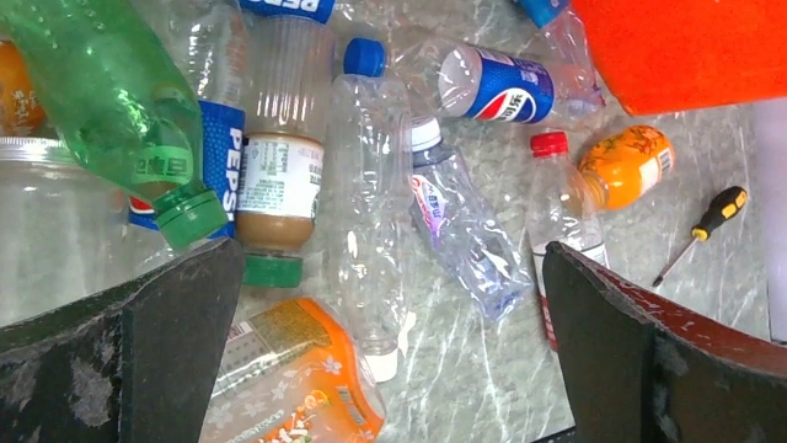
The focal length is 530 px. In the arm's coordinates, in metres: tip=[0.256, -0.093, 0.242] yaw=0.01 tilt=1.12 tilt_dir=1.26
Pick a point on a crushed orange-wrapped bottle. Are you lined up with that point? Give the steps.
Crushed orange-wrapped bottle: at (285, 395)
Going straight down, the gripper lands at: (205, 254)
Error right in the image: about 0.034 m
Error up in the image: about -0.077 m
Image right, in the arm's axes = (cos(yaw), sin(yaw)) = (cos(0.01), sin(0.01)) = (1.000, 0.010)
Image up, in the arm's axes = (-sin(yaw), cos(yaw)) = (-0.010, 1.000)
Move = error right * image right + error up * image up = 0.034 * (1.000, 0.010) + (-0.077) * (-0.010, 1.000) = (0.035, -0.077) m
Goal = tip + move = (0.256, -0.093) + (0.035, -0.077) = (0.291, -0.170) m
Length of the move = sqrt(0.035^2 + (-0.077)^2) = 0.085 m
Lined up (within 0.02 m)? 0.085 >= 0.02, so no
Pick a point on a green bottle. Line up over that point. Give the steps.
Green bottle: at (89, 62)
Going straight down, the gripper lands at: (205, 254)
Error right in the image: about -0.075 m
Error up in the image: about 0.081 m
Image right, in the arm's axes = (cos(yaw), sin(yaw)) = (cos(0.01), sin(0.01)) = (1.000, 0.010)
Image up, in the arm's axes = (-sin(yaw), cos(yaw)) = (-0.010, 1.000)
Move = error right * image right + error up * image up = -0.075 * (1.000, 0.010) + 0.081 * (-0.010, 1.000) = (-0.076, 0.080) m
Goal = tip + move = (0.256, -0.093) + (-0.076, 0.080) = (0.180, -0.013) m
Length of the move = sqrt((-0.076)^2 + 0.080^2) = 0.110 m
Lined up before the move (within 0.02 m)? 0.110 >= 0.02, so no
